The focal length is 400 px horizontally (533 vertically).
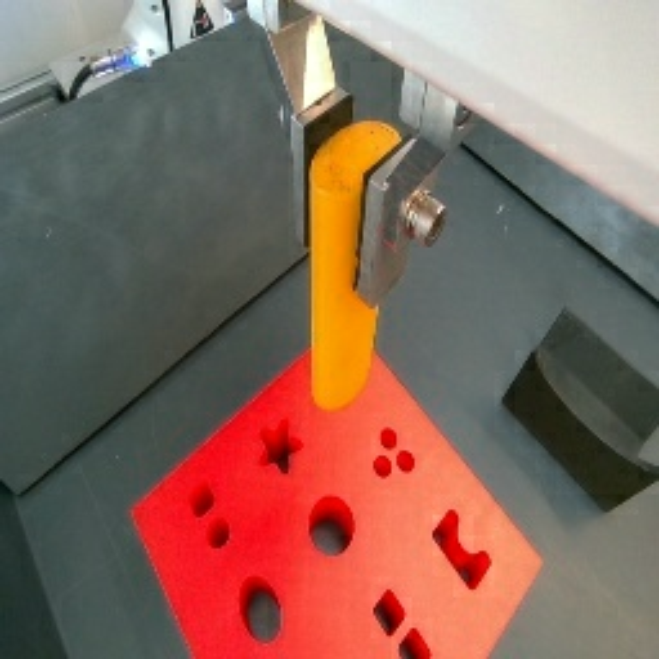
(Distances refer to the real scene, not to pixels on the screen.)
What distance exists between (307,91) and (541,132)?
8.1 cm

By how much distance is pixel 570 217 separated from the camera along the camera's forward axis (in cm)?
53.9

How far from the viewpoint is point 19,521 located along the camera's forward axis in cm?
35.6

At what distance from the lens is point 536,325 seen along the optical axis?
47.5 centimetres

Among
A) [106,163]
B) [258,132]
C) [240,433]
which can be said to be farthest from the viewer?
[258,132]

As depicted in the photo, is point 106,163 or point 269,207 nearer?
point 106,163

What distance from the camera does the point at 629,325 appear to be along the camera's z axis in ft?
1.57

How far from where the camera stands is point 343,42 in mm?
490

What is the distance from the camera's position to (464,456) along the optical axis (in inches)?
15.76

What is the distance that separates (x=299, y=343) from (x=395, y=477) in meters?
0.17

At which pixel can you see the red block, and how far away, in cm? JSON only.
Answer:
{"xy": [389, 529], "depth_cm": 31.9}

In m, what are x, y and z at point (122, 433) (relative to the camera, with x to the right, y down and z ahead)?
(-0.199, 0.076, 0.399)

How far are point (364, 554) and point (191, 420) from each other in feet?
0.66

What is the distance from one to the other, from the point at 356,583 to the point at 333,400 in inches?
6.32

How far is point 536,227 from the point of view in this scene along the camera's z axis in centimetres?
54.7

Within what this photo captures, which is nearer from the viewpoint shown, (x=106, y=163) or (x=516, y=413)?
(x=106, y=163)

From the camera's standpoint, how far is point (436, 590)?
30.0 cm

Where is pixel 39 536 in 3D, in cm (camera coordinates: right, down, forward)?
(-25.1, 13.7, 35.5)
